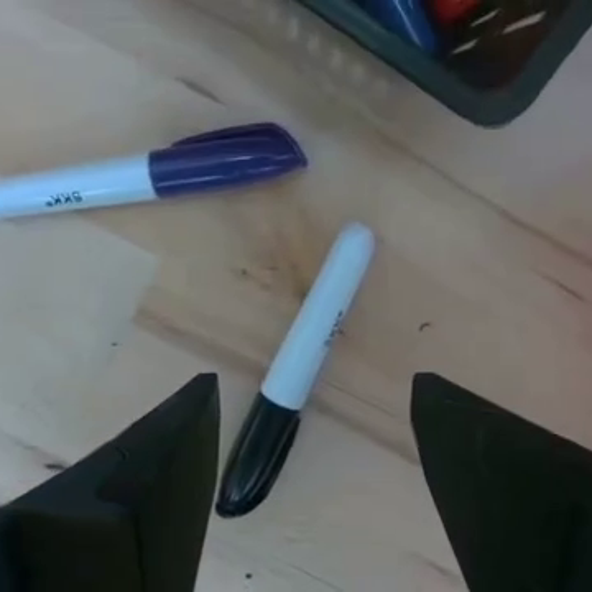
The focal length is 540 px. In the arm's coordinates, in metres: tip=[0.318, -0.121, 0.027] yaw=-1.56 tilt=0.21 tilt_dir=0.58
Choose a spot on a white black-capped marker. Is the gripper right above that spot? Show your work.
White black-capped marker: pixel (298, 362)
Going straight down, the gripper lands at: (319, 349)
Gap right in the image ~ -0.005 m
Gap up in the image ~ -0.004 m
Image right, in the arm's axes = (cos(yaw), sin(yaw)) = (cos(-1.56), sin(-1.56)) = (0.011, -1.000)
Image up, in the arm's axes = (-sin(yaw), cos(yaw)) = (1.000, 0.011)
Move = gap right * image right + gap up * image up = -0.005 * (0.011, -1.000) + (-0.004) * (1.000, 0.011) = (-0.004, 0.005) m
New position = tip + move = (0.318, -0.121) + (-0.004, 0.005) = (0.314, -0.116) m
Distance to move = sqrt((-0.004)**2 + 0.005**2) = 0.006 m
Lined up (within 0.02 m)? 0.006 < 0.02, so yes
